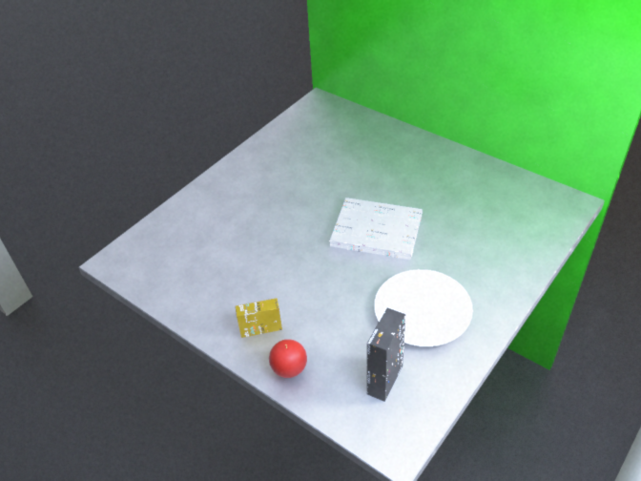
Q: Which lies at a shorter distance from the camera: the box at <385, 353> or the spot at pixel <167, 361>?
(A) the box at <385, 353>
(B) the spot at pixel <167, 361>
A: A
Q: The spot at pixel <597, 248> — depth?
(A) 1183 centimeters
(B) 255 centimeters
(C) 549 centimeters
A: B
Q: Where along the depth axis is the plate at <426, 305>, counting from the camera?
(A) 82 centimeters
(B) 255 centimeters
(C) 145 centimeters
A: C
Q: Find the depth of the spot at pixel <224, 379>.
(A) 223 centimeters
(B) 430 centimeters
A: A
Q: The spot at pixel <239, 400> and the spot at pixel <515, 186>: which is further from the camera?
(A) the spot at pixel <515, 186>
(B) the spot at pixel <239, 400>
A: B
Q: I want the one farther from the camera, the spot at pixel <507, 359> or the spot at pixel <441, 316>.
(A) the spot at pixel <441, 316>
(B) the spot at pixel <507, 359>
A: B
